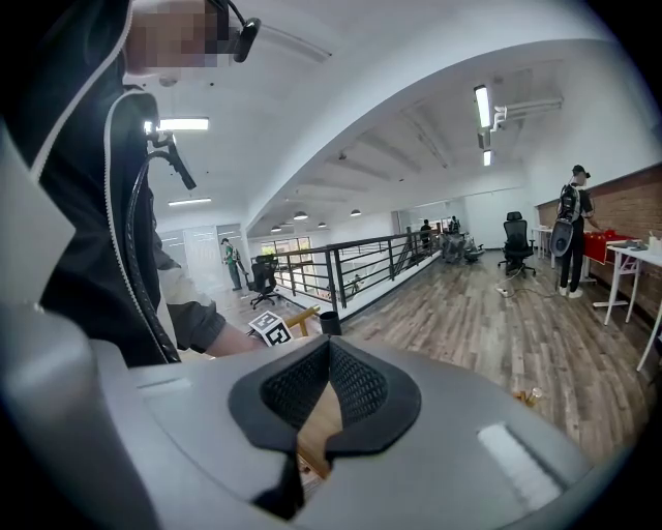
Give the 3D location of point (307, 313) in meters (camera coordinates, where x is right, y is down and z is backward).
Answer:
(-0.091, 0.202, -0.552)

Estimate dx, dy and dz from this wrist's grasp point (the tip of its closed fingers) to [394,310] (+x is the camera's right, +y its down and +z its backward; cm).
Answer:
(87.6, 67.0, -192.7)

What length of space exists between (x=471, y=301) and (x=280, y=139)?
4.135 m

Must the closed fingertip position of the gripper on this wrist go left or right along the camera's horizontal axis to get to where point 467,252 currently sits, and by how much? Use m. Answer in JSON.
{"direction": "right", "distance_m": 3.677}

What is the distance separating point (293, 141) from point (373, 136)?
228.2 centimetres

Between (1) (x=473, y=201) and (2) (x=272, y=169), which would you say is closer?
(2) (x=272, y=169)

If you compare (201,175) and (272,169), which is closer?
(272,169)

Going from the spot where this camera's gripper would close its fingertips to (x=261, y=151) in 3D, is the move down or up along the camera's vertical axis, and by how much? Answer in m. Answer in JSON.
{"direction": "up", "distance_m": 2.700}

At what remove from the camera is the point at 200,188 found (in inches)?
160.24

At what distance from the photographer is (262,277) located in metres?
2.732

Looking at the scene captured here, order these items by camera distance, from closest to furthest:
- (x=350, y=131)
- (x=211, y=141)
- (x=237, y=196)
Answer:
(x=350, y=131), (x=211, y=141), (x=237, y=196)

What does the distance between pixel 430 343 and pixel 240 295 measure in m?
4.365

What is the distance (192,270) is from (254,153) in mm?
4151

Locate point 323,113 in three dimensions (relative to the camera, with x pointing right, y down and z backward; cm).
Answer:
(-11.2, -178.4, -150.8)

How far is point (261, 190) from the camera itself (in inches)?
142.32

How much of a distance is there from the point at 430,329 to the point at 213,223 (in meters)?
6.360

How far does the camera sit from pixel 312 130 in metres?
1.708

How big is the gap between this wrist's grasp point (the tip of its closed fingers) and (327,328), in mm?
1677

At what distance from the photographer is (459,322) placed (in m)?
1.368

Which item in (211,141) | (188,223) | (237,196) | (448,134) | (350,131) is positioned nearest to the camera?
(350,131)

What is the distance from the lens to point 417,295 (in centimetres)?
232.8

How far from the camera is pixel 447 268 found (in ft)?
11.088

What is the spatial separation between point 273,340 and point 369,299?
2247 millimetres

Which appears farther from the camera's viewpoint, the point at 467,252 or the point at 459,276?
the point at 467,252

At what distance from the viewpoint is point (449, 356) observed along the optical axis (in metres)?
0.985

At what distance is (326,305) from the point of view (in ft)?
7.449

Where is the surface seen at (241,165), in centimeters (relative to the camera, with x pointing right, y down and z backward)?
(-251.5, -258.2, -359.0)
